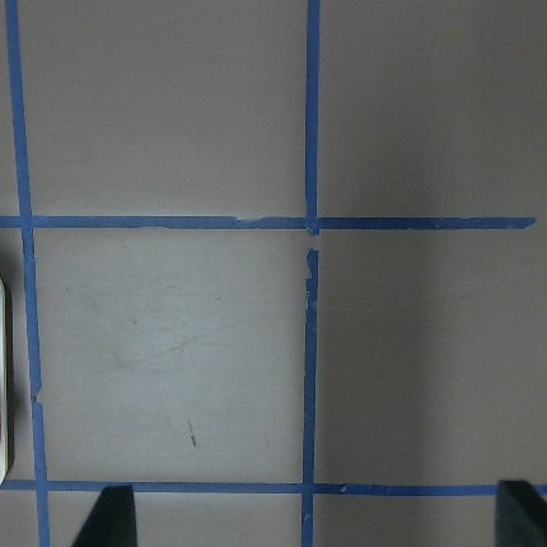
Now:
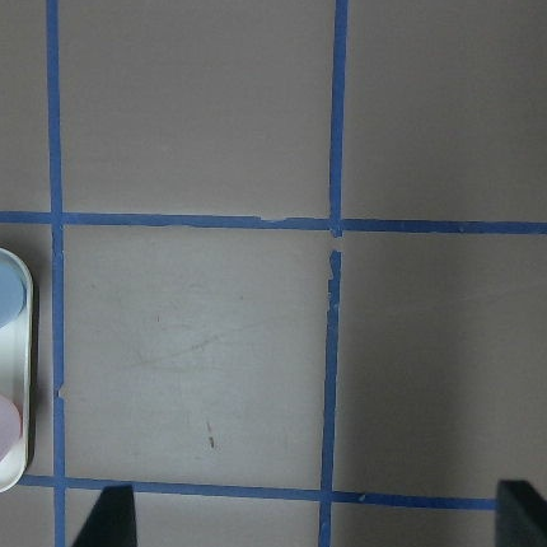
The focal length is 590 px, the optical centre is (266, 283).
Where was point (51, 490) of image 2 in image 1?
[33, 493]
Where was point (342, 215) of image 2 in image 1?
[319, 213]
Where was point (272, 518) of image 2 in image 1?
[256, 512]
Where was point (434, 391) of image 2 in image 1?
[411, 384]
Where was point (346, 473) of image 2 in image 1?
[327, 466]
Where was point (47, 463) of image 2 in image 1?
[28, 467]
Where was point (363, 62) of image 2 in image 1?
[337, 58]
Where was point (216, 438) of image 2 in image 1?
[198, 437]
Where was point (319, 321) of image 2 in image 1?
[298, 319]
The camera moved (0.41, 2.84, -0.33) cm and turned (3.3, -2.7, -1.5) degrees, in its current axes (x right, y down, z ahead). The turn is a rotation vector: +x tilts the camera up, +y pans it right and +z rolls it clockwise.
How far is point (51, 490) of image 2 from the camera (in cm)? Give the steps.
In image 1: (33, 493)
Lens distortion: small
Corrected for the turn = (33, 493) rotated by (-3.3, 2.7, 1.5) degrees = (54, 522)
Disparity in y = 522 - 490 = 32 px
Pixels from centre = 522 - 283 = 239 px
Depth = (focal length * move down - pixels from centre * move ahead) / disparity = (590 * 2.84 - 239 * (-0.33)) / 32 = (1675.6 - (-78.87)) / 32 = 1754.47 / 32 = 54.8 cm
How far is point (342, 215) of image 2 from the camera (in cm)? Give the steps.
In image 1: (319, 213)
Lens distortion: small
Corrected for the turn = (319, 213) rotated by (-3.3, 2.7, 1.5) degrees = (348, 249)
Disparity in y = 249 - 215 = 34 px
Pixels from centre = 249 - 283 = -34 px
Depth = (focal length * move down - pixels from centre * move ahead) / disparity = (590 * 2.84 - (-34) * (-0.33)) / 34 = (1675.6 - 11.22) / 34 = 1664.38 / 34 = 49.0 cm
